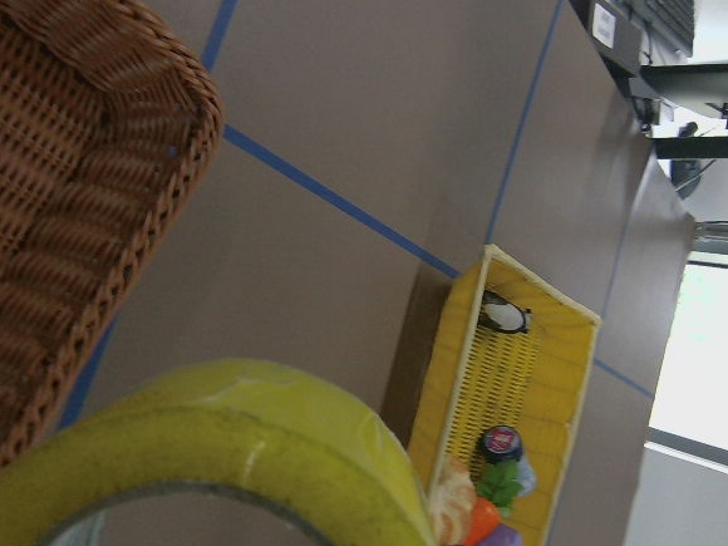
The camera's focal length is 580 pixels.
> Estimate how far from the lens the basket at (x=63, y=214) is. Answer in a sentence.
The estimated depth of the basket at (x=63, y=214) from the camera is 32.3 cm.
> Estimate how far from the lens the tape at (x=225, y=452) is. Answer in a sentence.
The estimated depth of the tape at (x=225, y=452) from the camera is 11.0 cm.
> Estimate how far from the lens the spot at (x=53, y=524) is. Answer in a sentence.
The estimated depth of the spot at (x=53, y=524) from the camera is 11.3 cm.
